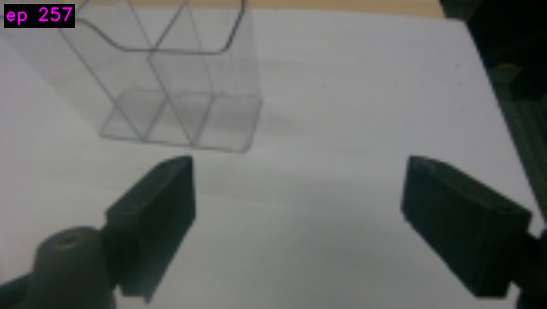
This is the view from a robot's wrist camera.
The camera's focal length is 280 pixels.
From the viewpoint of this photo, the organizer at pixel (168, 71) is 6.0 inches away.
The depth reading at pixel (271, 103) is 9.3 inches.
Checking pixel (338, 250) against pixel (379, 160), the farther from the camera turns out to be pixel (379, 160).
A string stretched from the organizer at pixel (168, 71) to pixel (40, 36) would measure 2.7 inches.
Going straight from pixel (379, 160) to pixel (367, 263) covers 2.9 inches.
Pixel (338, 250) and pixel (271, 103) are 5.0 inches apart.
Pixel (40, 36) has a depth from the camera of 5.8 inches.
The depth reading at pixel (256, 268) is 6.3 inches.
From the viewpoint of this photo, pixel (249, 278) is 6.2 inches away.
